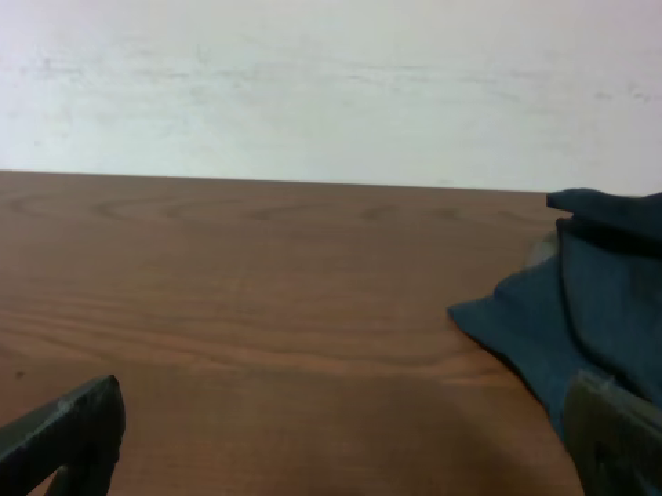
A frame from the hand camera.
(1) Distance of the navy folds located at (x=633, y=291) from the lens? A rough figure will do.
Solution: 33 cm
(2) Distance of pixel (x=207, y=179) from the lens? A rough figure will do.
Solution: 63 cm
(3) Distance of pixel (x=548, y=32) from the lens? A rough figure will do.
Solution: 50 cm
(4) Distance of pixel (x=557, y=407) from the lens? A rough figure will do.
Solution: 29 cm
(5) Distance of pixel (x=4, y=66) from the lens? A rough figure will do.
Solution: 57 cm
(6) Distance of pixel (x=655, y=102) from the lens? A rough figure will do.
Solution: 52 cm
